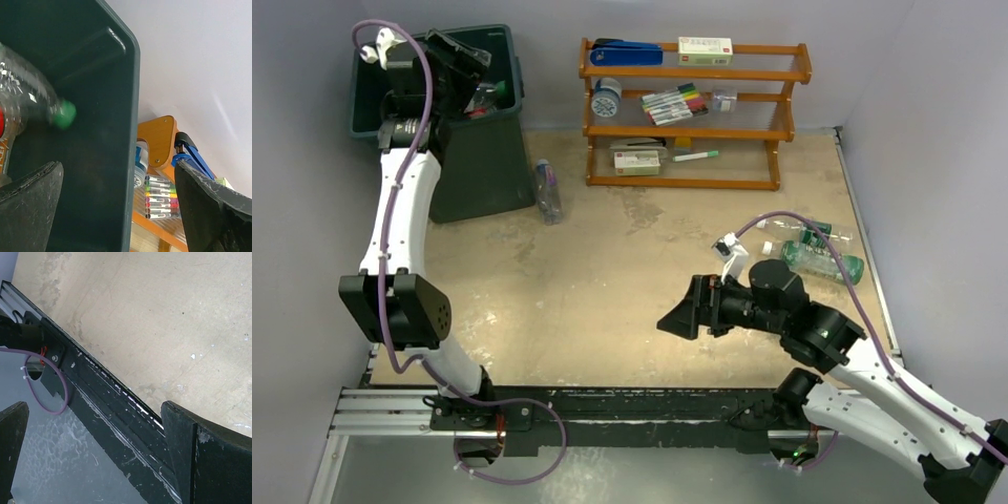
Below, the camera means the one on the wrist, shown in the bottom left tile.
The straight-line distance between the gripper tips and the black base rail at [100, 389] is 258 mm.
